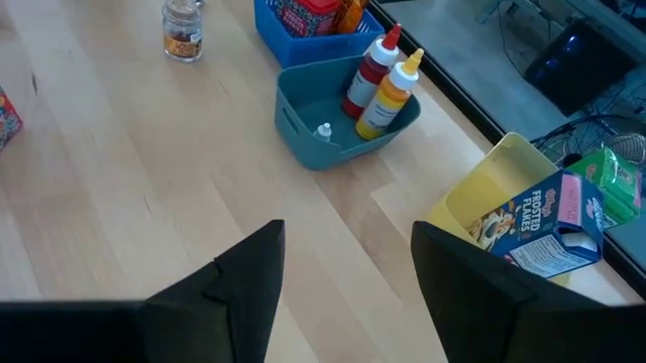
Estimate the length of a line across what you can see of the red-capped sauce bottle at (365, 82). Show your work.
Real size ≈ 11.4 cm
Edge pixels: (346, 113), (400, 27)
Size in the image = sqrt((400 - 346)^2 + (113 - 27)^2) = 102 px
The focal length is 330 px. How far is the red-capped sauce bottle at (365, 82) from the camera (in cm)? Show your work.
Distance from the camera = focal length * real size / size in the image = 330 * 11.4 / 102 = 36.9 cm
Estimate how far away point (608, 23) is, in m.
2.214
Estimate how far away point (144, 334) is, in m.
0.034
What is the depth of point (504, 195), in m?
0.412
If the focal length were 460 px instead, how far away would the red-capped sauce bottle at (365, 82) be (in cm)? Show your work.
Distance from the camera = focal length * real size / size in the image = 460 * 11.4 / 102 = 51.4 cm
